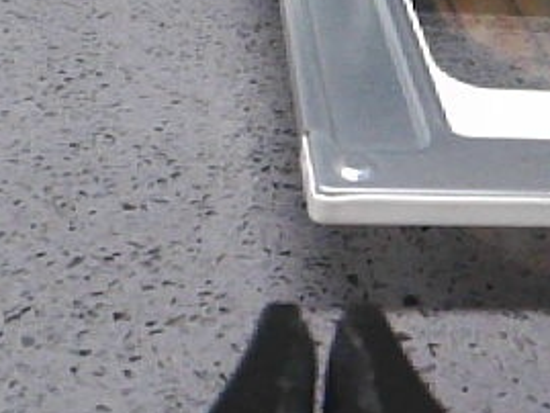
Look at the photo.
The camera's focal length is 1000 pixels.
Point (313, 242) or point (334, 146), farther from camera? Point (313, 242)
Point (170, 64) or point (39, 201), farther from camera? Point (170, 64)
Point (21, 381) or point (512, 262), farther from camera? Point (512, 262)
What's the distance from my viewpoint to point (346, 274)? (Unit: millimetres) 214 mm
